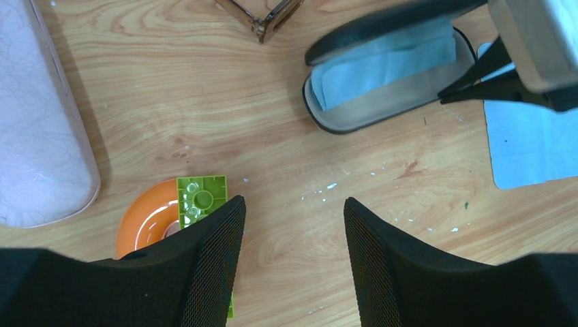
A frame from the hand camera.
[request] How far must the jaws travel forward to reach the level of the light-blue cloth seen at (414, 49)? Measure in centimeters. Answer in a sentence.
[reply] The approach-axis offset between the TCP and the light-blue cloth seen at (414, 49) is 15.0 cm.
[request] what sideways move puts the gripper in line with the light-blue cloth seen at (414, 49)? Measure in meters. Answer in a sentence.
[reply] Centering the tool tip on the light-blue cloth seen at (414, 49) calls for a sideways translation of 0.098 m right.
